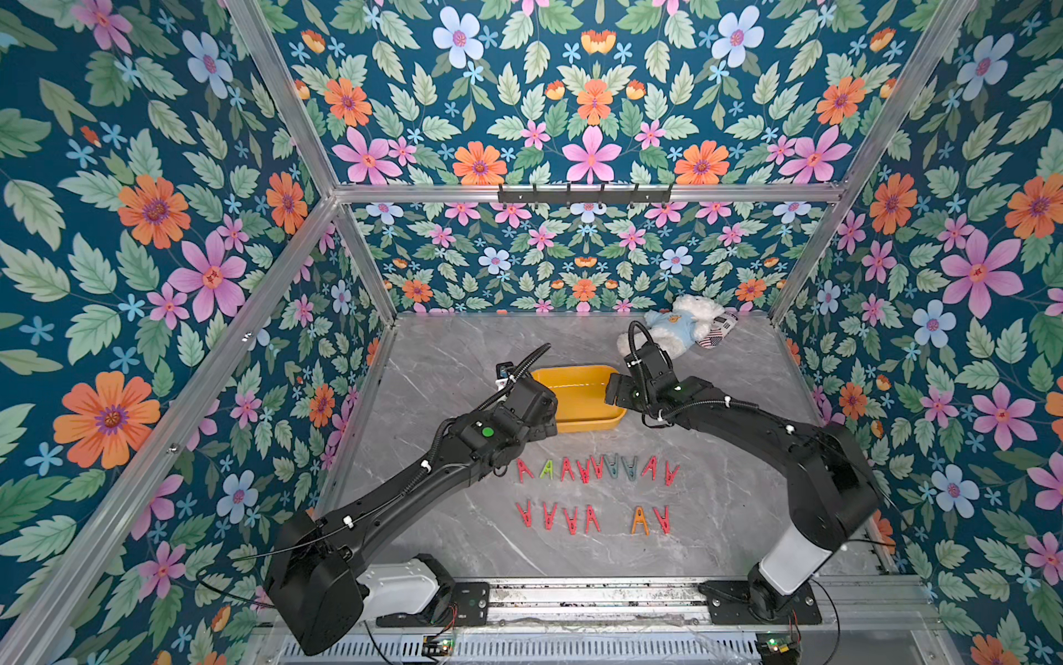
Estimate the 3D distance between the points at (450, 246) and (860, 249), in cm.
99.7
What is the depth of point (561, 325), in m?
1.205
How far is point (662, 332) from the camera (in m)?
1.094
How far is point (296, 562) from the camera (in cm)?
44.4
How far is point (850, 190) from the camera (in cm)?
93.0
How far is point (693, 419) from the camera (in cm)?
62.5
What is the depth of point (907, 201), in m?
0.803
